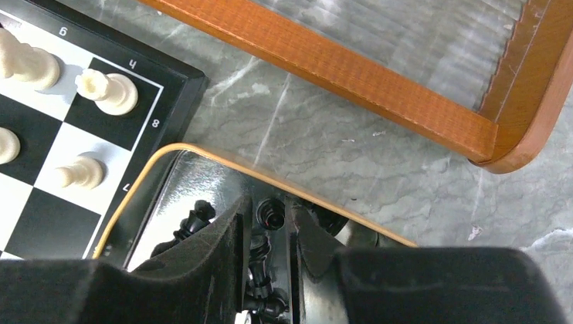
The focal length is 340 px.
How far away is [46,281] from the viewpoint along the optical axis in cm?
3.3

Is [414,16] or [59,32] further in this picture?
[414,16]

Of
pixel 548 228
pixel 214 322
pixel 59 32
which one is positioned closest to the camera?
pixel 214 322

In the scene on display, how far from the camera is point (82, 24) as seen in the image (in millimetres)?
145

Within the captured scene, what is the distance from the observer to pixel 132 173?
14.9 centimetres

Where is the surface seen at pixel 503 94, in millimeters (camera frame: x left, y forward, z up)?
(-111, 173, 35)

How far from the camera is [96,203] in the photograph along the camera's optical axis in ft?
0.49

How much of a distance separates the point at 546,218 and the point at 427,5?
140 millimetres

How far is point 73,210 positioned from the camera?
0.15 metres

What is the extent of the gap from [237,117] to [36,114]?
0.09 m

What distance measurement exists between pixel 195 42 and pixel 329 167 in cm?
9.3

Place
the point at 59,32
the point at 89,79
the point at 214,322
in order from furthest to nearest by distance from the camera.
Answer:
the point at 59,32 → the point at 89,79 → the point at 214,322

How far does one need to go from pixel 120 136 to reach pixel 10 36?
0.169ft

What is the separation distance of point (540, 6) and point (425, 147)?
9.3 centimetres

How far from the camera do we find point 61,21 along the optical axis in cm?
14.3

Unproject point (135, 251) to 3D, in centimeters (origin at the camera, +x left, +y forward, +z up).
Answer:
(7.4, 16.2, -4.4)

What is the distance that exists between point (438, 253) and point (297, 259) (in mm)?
54

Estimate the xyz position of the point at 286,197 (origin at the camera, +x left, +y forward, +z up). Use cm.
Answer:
(0.0, 17.3, -1.8)

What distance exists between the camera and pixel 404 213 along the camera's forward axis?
0.604ft

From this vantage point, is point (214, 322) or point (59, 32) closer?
point (214, 322)

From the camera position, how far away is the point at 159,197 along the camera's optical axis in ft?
0.54

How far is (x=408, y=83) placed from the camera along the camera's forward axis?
15.8 cm

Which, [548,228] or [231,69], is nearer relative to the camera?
[231,69]
